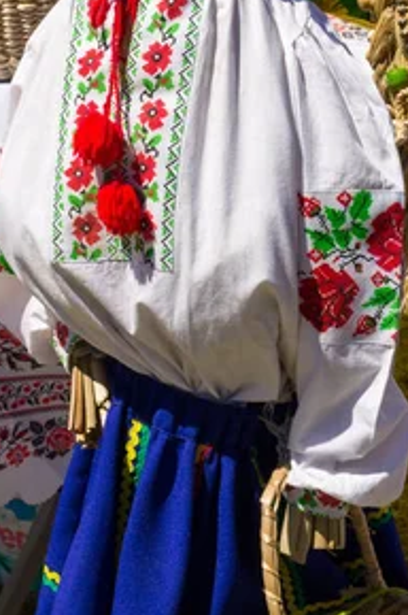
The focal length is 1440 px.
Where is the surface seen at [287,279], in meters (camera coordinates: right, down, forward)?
(0.06, -0.02, 1.08)

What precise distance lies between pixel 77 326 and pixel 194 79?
240mm

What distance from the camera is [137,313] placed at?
1.13 metres

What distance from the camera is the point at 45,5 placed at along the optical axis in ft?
4.99

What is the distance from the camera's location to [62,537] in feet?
4.29

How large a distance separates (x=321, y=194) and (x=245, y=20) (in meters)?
0.15

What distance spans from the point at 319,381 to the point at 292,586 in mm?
214

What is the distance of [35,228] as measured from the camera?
1154mm

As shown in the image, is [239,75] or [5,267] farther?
[5,267]

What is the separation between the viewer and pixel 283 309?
1.09 m

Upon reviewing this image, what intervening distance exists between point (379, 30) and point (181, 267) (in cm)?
27

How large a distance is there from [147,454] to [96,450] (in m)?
0.08

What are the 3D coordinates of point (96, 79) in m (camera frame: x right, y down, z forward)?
(-0.09, -0.18, 1.13)

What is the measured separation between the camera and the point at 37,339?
131cm

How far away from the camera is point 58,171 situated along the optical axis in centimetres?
115

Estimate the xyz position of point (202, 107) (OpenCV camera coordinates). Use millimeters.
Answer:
(-1, -152, 1086)

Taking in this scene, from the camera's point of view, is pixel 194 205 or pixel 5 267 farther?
pixel 5 267

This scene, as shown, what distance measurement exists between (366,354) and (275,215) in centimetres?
13

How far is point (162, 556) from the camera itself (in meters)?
1.21

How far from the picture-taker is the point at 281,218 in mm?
1070
